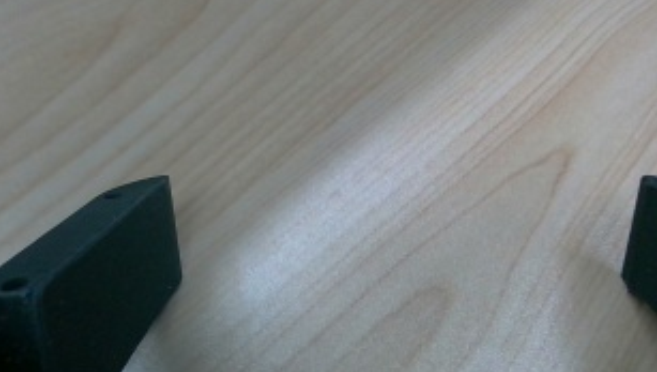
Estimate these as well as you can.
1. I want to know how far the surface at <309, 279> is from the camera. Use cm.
around 13 cm
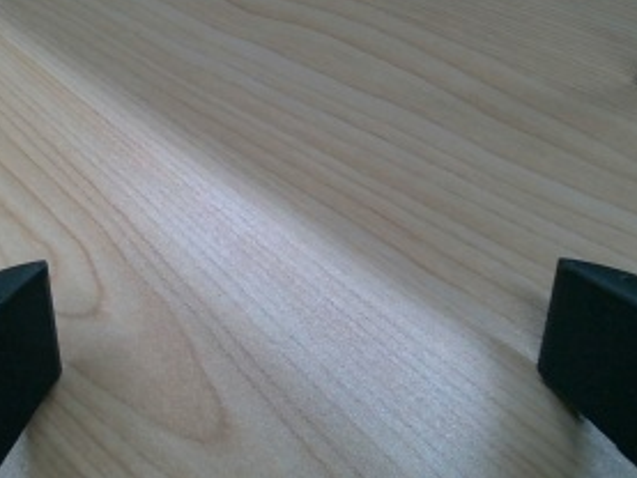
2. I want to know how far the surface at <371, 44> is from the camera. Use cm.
around 23 cm
